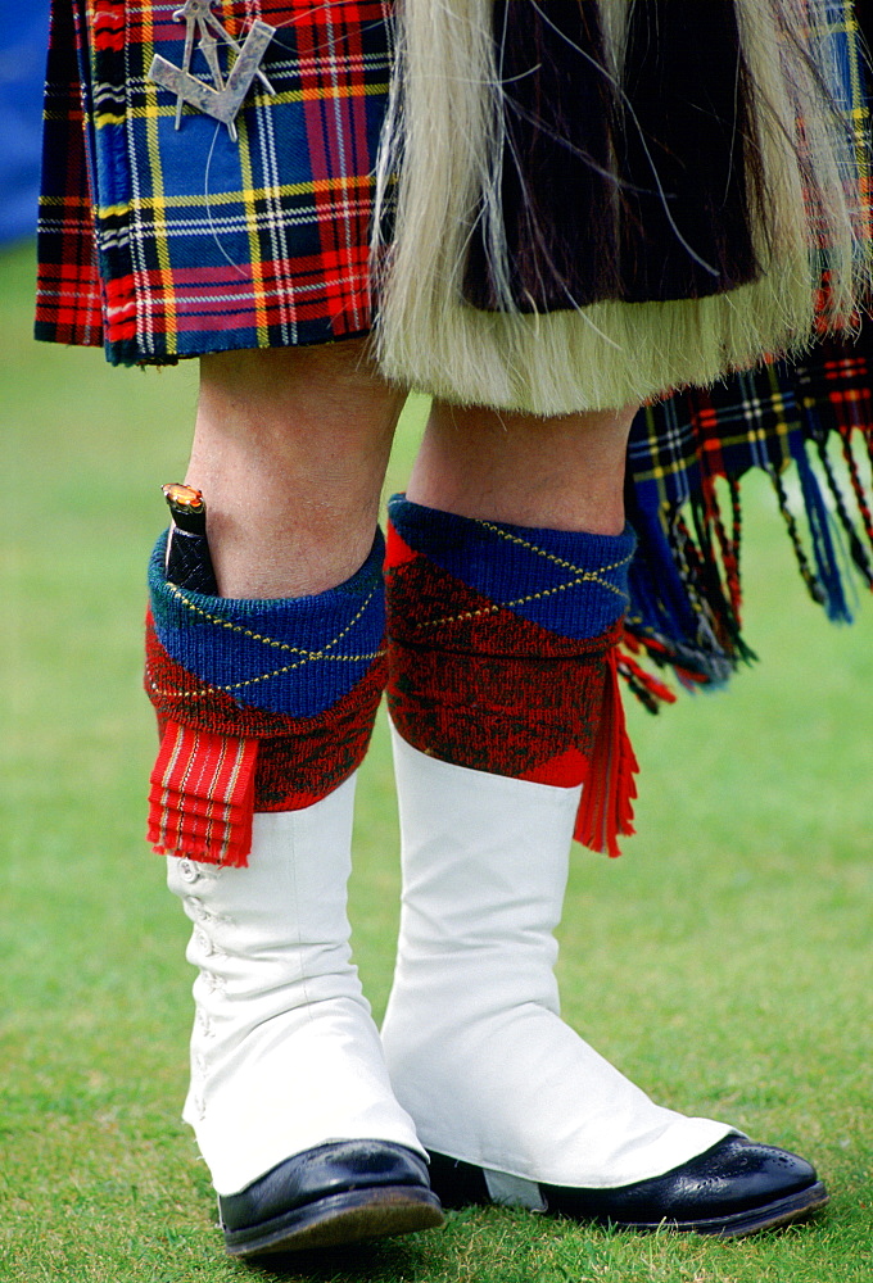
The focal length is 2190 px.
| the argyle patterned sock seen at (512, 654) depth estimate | 1.41 meters |
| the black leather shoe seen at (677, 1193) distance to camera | 1.36 meters |
